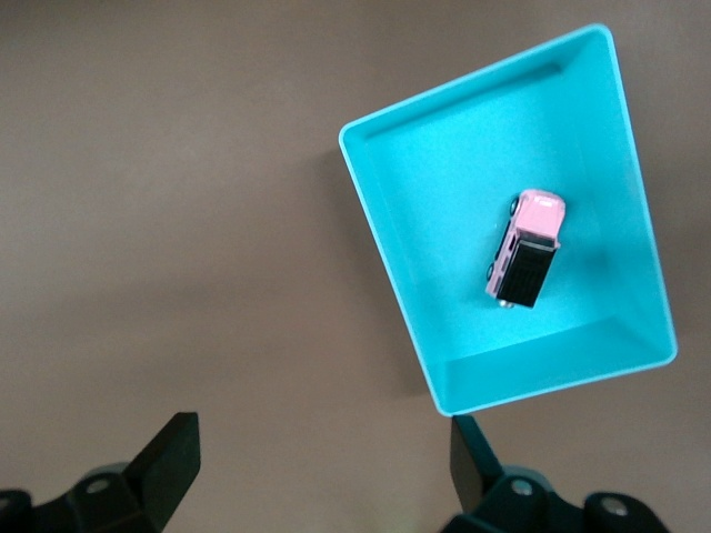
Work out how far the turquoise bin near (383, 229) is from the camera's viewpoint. I'd estimate 0.465 metres.
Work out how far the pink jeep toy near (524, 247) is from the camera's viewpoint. I'd estimate 0.447 metres.
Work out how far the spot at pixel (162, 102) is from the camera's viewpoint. I'd estimate 0.508 metres.
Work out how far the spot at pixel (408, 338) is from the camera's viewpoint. I'd estimate 0.553 metres.
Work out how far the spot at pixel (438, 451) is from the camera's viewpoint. I'd estimate 0.592 metres.
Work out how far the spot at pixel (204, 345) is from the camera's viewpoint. I'd estimate 0.591 metres.
